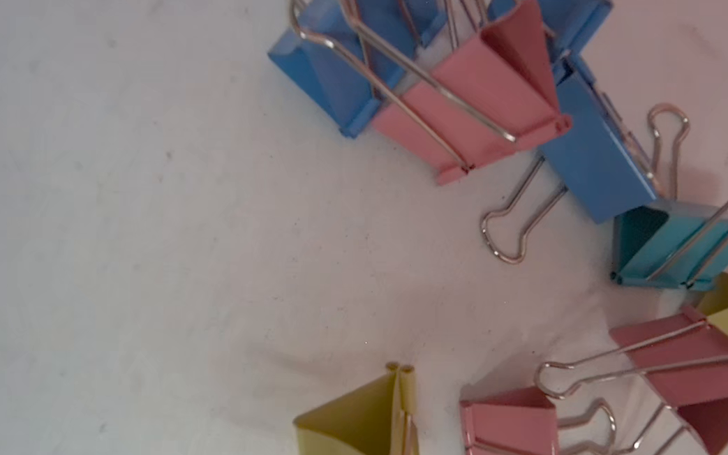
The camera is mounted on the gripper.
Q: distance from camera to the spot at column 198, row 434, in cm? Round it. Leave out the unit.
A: 14
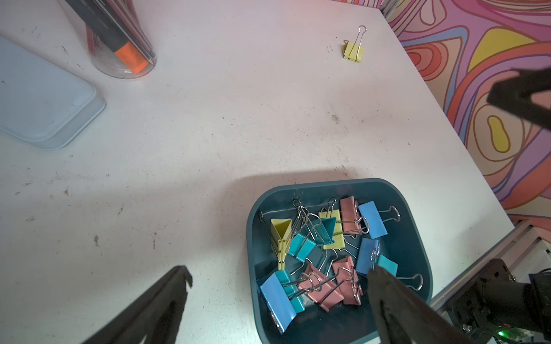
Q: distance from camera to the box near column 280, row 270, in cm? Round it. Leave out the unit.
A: 23
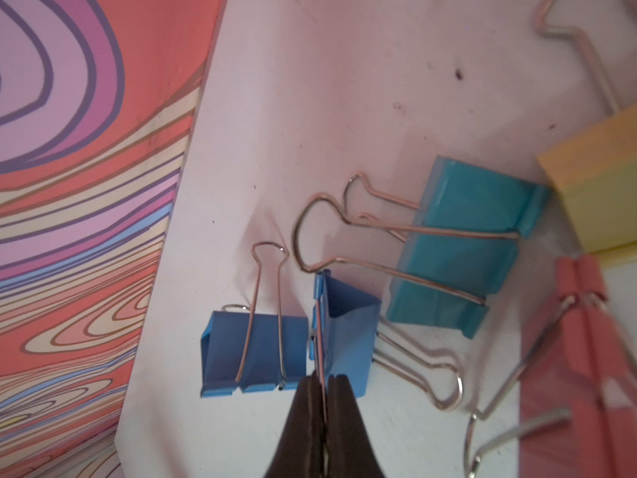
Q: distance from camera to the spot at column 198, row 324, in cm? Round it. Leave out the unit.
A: 26
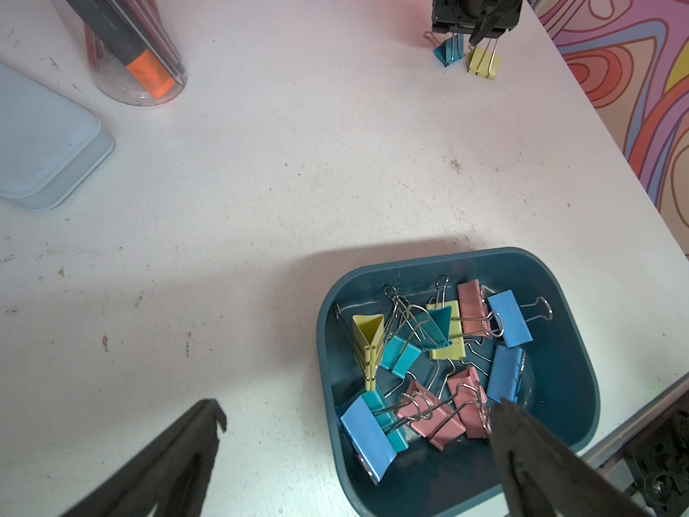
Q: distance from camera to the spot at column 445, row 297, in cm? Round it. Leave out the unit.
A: 31
